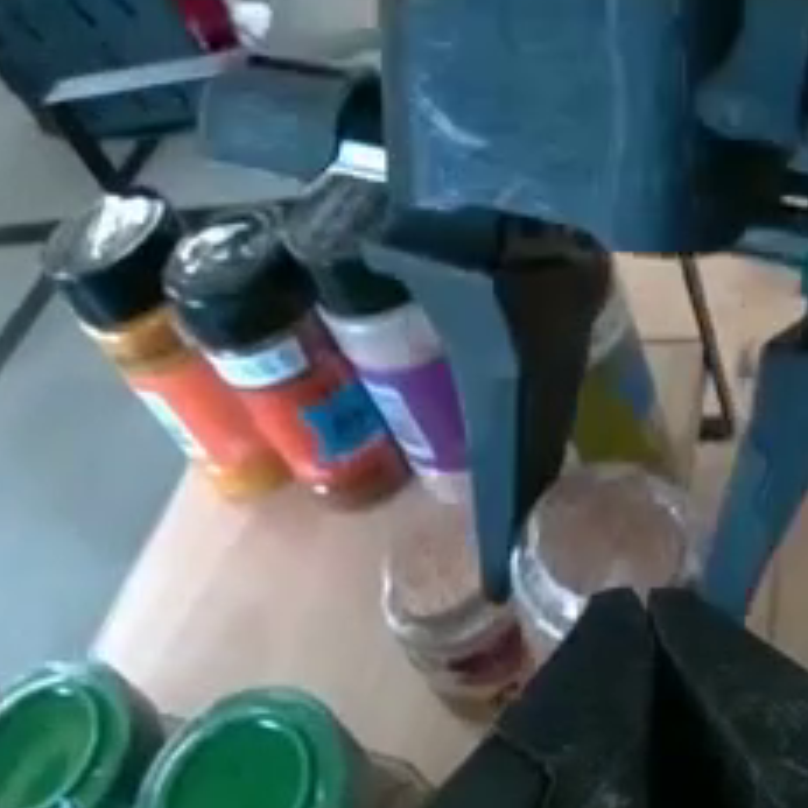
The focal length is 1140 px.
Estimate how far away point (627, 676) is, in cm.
8.3
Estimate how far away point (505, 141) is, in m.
0.134
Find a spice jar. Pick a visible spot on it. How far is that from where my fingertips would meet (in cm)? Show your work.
Where the fingertips would meet: pixel (633, 641), depth: about 11.0 cm
Spice jar: pixel (113, 243), depth: about 34.5 cm
Forward = object depth - fingertip depth = 34.5 - 11.0 = 23.5 cm
Right of the fingertips: about -13.7 cm
Down from the fingertips: about -8.0 cm
Straight-line distance = sqrt(forward^2 + right^2 + down^2) = sqrt(23.5^2 + (-13.7)^2 + (-8.0)^2) = 28.4 cm
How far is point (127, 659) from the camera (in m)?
0.382
